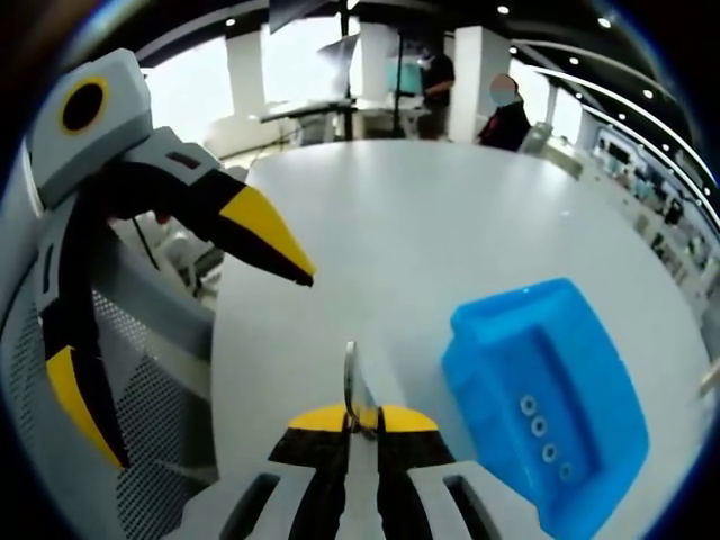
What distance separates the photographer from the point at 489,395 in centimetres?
9.8

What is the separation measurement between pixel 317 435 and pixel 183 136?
13.777 feet

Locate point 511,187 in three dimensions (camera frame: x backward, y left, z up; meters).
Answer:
(-0.389, -0.304, 0.206)

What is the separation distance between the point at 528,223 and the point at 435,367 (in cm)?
29.0

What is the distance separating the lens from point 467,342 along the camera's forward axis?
11.4cm

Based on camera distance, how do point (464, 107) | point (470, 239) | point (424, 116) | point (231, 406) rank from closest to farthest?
point (231, 406), point (470, 239), point (424, 116), point (464, 107)

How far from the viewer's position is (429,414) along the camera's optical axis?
13.2cm

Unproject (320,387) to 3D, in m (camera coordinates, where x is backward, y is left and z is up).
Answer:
(-0.145, 0.028, -0.065)

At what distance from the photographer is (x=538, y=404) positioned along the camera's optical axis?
0.124m

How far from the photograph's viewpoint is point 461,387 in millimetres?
128

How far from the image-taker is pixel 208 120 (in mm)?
2307

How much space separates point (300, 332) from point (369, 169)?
1.115ft

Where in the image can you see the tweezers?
(350,386)

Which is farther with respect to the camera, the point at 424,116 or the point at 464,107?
the point at 464,107

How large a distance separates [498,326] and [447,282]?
7.5cm

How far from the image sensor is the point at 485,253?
238mm

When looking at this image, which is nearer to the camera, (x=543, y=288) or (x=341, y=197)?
(x=543, y=288)

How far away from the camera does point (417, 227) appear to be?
0.266 m
